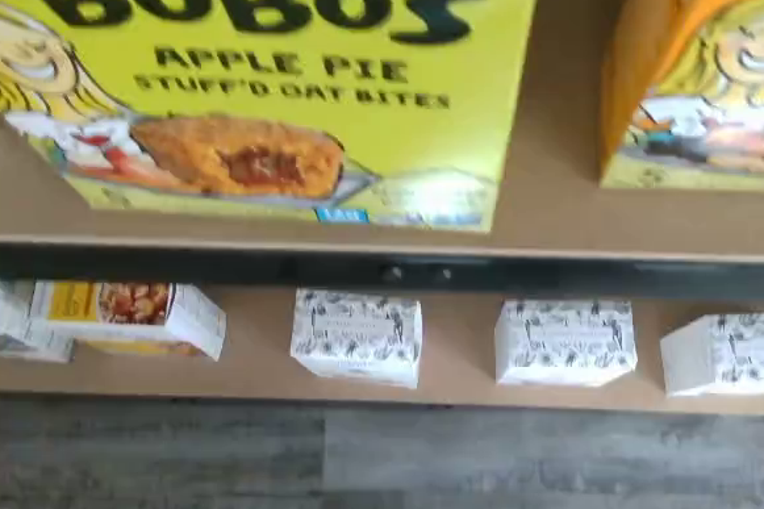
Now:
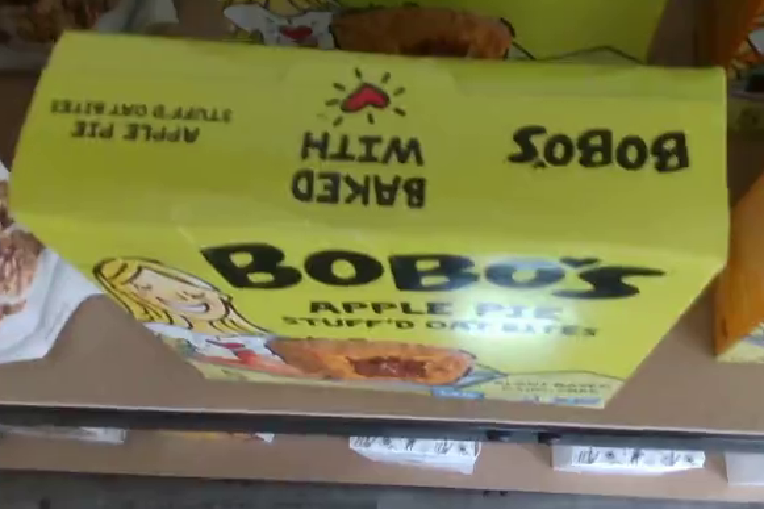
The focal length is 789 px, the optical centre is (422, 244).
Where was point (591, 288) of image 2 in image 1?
[424, 26]
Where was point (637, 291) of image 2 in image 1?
[468, 29]
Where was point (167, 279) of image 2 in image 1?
[3, 23]
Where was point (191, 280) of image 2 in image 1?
[26, 21]
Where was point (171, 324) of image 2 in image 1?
[29, 109]
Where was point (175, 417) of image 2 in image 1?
[66, 250]
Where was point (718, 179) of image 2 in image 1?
out of view
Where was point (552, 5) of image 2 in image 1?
out of view
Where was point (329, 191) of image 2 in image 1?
out of view
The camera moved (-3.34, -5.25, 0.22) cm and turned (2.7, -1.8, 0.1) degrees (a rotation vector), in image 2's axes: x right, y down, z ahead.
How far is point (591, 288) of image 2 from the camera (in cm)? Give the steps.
Match in image 1: (424, 26)
Lens distortion: small
With the camera's turn undone = (424, 26) rotated by (-2.7, 1.8, -0.1) degrees = (448, 65)
Disparity in y = 65 - 288 = -223 px
Pixels from centre = 65 - 244 = -179 px
Depth = (focal length * move down - pixels from centre * move ahead) / disparity = (789 * (-5.25) - (-179) * 0.22) / (-223) = (-4142.25 - (-39.38)) / (-223) = -4102.87 / (-223) = 18.4 cm
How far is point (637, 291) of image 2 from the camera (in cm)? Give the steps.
Match in image 1: (468, 29)
Lens distortion: small
With the camera's turn undone = (468, 29) rotated by (-2.7, 1.8, -0.1) degrees = (492, 68)
Disparity in y = 68 - 291 = -223 px
Pixels from centre = 68 - 244 = -176 px
Depth = (focal length * move down - pixels from centre * move ahead) / disparity = (789 * (-5.25) - (-176) * 0.22) / (-223) = (-4142.25 - (-38.72)) / (-223) = -4103.53 / (-223) = 18.4 cm
